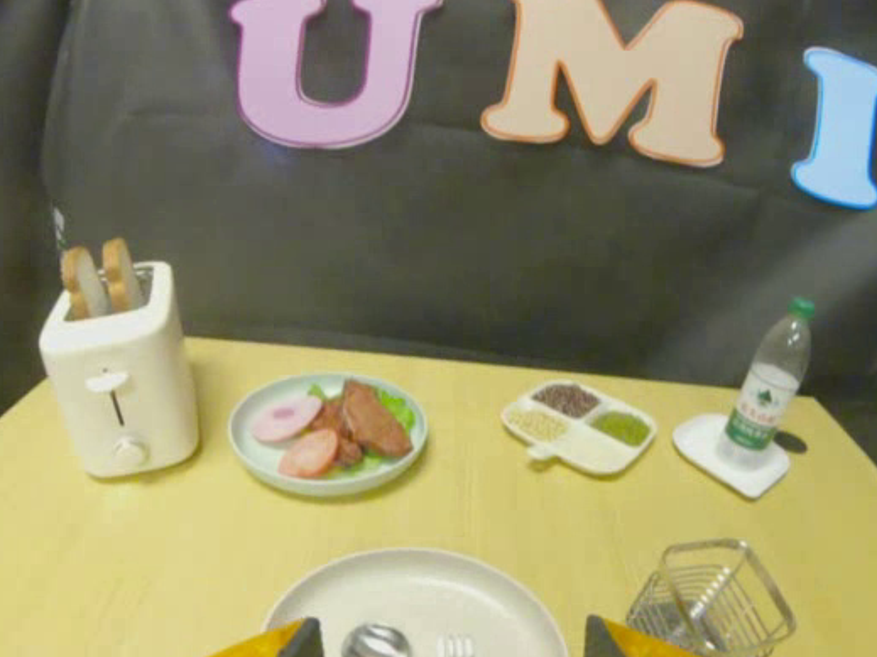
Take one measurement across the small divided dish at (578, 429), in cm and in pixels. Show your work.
Real size ~ 17.1 cm
Edges: (509, 405), (643, 450)
Size in pixels = sqrt((643 - 509)**2 + (450 - 405)**2) = 141 px
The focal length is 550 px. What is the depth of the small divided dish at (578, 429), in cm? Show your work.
Depth = focal length * real size / size in pixels = 550 * 17.1 / 141 = 66.7 cm
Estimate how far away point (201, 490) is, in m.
0.471
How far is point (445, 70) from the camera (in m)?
0.594
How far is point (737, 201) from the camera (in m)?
0.686
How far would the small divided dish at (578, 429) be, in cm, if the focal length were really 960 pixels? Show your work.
Depth = focal length * real size / size in pixels = 960 * 17.1 / 141 = 116.4 cm
